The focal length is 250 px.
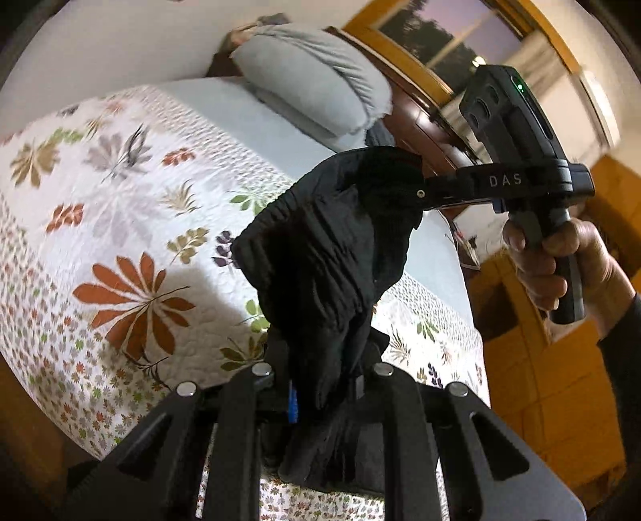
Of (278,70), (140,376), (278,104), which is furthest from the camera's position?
(278,104)

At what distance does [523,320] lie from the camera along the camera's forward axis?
1465 mm

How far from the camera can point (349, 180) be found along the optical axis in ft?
0.485

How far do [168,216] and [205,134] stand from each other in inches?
13.73

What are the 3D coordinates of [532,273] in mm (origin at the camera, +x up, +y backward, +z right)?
(-8, -140, 164)

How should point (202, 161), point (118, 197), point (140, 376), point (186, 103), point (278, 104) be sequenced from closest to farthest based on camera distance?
point (140, 376) < point (118, 197) < point (202, 161) < point (186, 103) < point (278, 104)

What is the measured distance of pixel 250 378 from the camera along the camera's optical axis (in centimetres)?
7.5

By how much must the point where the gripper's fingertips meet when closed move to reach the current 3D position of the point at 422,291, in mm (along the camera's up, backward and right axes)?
(-65, -693, 355)

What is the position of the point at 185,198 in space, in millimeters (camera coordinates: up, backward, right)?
(131, -427, -274)

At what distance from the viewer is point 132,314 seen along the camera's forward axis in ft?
0.825

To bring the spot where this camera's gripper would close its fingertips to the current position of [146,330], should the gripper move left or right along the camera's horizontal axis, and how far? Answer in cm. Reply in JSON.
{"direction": "left", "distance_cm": 23.2}

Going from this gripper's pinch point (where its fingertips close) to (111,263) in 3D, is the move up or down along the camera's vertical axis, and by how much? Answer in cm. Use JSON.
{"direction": "up", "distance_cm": 3.5}

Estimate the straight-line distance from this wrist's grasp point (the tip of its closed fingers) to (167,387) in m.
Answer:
0.251

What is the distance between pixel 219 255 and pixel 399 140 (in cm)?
169.3

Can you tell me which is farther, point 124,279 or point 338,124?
point 338,124

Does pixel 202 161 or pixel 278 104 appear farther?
pixel 278 104

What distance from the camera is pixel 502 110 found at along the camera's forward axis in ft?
0.370

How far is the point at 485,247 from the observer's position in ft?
6.812

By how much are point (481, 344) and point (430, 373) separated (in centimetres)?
53.5

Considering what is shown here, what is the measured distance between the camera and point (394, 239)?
5.72 inches

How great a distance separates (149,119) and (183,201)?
0.316m

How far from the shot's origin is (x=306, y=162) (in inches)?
33.61

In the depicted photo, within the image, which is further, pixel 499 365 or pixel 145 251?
pixel 499 365

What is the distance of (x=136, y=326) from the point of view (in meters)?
0.249

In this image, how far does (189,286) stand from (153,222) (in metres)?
0.137

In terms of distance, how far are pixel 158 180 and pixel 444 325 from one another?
0.936m

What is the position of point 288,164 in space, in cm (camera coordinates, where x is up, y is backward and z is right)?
(32.5, -76.4, -11.1)
